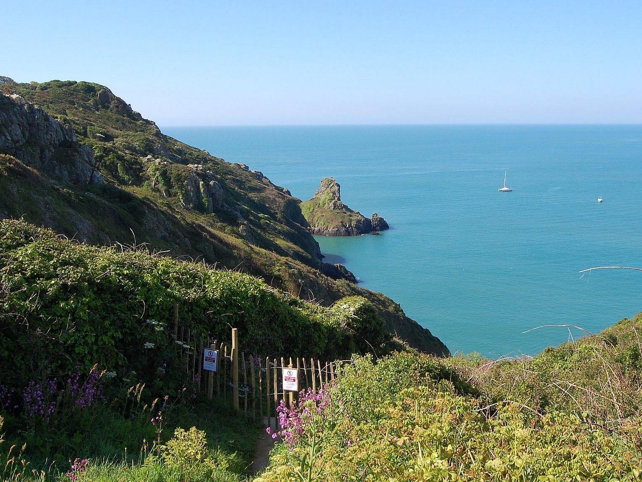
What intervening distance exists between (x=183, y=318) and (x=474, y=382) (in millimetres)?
5489

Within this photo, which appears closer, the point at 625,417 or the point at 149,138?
the point at 625,417

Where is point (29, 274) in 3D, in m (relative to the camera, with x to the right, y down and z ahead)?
(-4.42, 0.50, 8.47)

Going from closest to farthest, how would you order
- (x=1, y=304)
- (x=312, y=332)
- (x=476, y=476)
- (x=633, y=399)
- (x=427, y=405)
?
1. (x=476, y=476)
2. (x=427, y=405)
3. (x=633, y=399)
4. (x=1, y=304)
5. (x=312, y=332)

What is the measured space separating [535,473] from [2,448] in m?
5.64

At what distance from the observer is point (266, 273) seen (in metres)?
31.6

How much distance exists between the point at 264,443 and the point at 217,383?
1.68m

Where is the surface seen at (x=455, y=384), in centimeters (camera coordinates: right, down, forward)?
(217, 230, 876)

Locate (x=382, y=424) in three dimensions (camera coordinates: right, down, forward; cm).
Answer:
(54, 162, 484)

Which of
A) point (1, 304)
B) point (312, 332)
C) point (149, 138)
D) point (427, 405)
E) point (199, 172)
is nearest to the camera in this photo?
point (427, 405)

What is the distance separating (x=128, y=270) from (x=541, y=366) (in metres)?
9.78

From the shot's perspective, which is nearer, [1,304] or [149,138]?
[1,304]

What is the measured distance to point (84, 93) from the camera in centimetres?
7186

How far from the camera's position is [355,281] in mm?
68958

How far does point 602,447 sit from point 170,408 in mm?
5890

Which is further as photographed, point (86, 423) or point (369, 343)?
point (369, 343)

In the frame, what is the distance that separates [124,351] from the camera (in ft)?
29.1

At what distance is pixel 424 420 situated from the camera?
4470 millimetres

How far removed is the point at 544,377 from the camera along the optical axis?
10681 millimetres

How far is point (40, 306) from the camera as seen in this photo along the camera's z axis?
26.3ft

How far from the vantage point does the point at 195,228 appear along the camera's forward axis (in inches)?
1294

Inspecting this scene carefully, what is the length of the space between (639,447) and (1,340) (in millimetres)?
7576

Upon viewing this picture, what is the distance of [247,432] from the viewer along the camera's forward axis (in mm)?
8558
